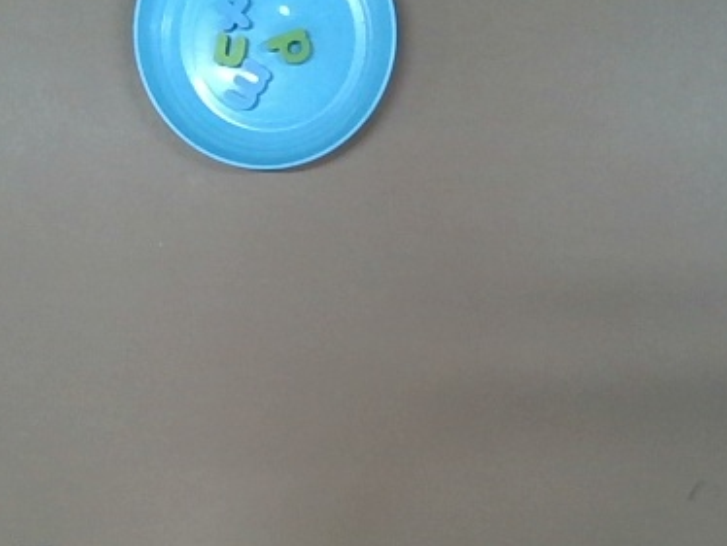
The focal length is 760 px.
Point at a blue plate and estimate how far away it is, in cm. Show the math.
Pixel: (265, 20)
Edges: (135, 32), (395, 32)
Span in pixels = 395 - 135 = 260 px
Physical span ≈ 19.9 cm
Distance from the camera = focal length · physical span / span in pixels = 760 · 19.9 / 260 = 58.2 cm
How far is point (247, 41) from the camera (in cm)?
58.6
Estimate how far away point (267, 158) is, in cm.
59.1
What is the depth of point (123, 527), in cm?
66.6
